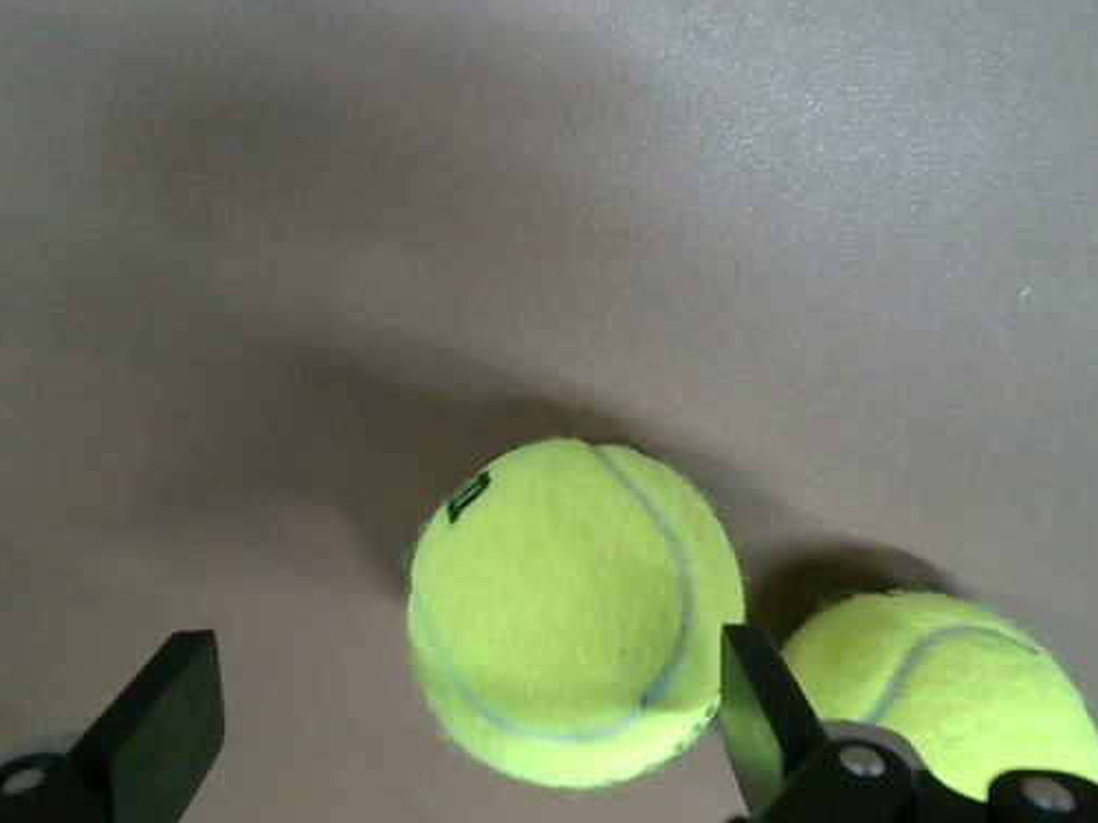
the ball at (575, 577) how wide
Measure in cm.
~5.5 cm
